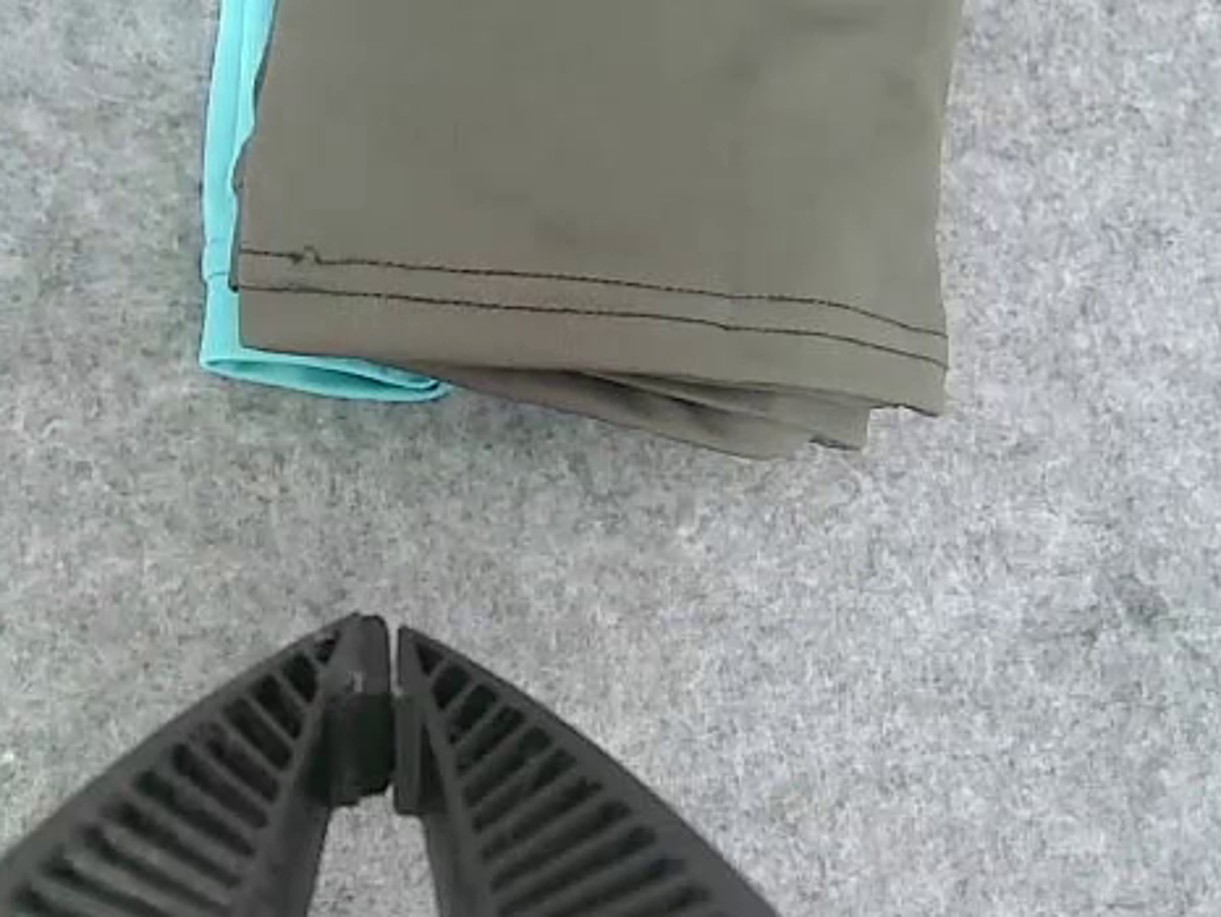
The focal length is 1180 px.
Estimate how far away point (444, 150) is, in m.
0.228
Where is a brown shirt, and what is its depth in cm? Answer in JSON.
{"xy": [609, 69], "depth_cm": 24.1}
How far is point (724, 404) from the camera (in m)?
0.242
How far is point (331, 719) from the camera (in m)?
0.118
